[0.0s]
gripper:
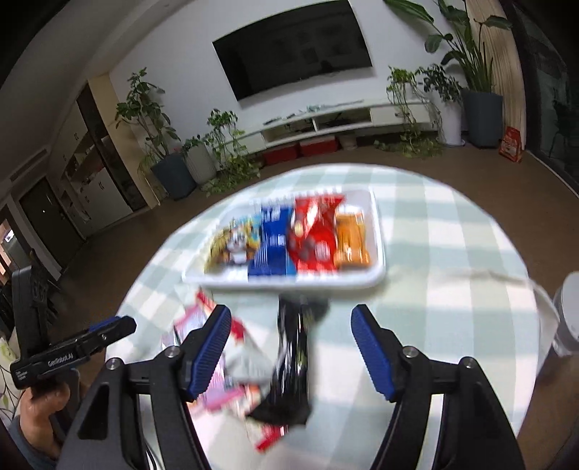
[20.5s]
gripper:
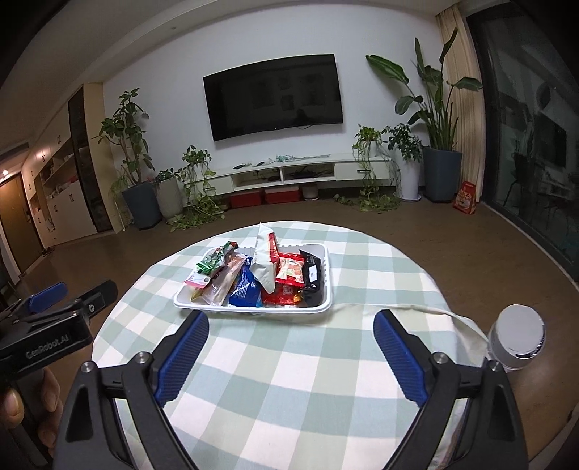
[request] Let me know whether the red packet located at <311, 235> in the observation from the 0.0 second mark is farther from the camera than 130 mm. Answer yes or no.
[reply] Yes.
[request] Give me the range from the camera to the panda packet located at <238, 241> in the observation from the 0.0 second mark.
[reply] Around 305 mm.
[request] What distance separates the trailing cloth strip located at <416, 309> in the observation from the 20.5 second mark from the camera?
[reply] Around 303 mm.
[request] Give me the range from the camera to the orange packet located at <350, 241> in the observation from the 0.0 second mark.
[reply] Around 261 mm.
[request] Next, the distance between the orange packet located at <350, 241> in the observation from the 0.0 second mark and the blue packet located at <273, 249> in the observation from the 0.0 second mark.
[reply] Around 93 mm.
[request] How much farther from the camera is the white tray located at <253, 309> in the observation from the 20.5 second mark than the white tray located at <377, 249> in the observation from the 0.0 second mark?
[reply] 93 mm.
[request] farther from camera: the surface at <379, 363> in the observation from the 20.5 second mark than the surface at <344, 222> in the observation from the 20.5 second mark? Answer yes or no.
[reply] No.
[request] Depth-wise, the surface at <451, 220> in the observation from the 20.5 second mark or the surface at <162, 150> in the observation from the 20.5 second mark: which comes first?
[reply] The surface at <451, 220> in the observation from the 20.5 second mark.
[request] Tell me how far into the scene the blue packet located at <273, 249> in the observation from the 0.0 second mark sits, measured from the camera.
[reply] Around 263 mm.
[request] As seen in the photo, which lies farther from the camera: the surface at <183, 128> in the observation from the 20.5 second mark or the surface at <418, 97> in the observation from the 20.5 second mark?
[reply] The surface at <183, 128> in the observation from the 20.5 second mark.
